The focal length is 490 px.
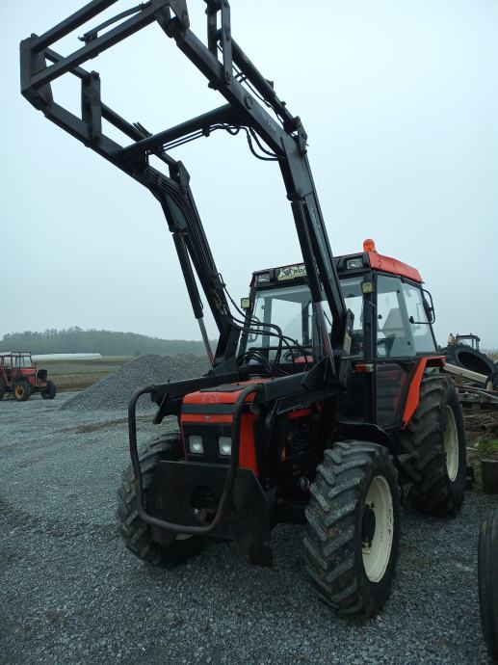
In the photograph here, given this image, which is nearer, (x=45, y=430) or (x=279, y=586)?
(x=279, y=586)

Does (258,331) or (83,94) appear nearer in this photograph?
(83,94)

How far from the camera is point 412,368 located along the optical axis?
4.74 metres

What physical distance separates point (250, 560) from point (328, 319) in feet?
6.60

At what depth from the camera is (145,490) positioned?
3.59 metres

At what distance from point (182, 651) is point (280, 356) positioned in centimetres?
245

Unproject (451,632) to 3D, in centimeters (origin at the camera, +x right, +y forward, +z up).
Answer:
(120, 290, -178)

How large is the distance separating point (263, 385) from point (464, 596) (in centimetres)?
196

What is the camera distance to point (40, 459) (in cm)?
895

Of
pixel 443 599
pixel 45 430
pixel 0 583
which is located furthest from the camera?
pixel 45 430

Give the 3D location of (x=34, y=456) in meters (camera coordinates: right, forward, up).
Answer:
(-4.07, 9.28, -2.35)

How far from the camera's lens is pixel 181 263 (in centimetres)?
443

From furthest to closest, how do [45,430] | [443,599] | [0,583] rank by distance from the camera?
[45,430], [0,583], [443,599]

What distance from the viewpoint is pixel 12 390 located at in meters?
23.4

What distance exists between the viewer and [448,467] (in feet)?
16.9

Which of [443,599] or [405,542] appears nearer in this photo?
[443,599]

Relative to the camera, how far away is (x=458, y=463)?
5137 mm

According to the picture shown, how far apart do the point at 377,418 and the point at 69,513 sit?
3.68 metres

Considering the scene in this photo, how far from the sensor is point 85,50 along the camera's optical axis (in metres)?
3.07

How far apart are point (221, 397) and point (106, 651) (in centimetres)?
168

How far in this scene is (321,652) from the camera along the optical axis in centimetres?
278

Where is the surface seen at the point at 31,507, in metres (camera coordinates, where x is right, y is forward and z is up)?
(-2.65, 5.95, -2.12)

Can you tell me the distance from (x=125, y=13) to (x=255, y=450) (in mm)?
2899
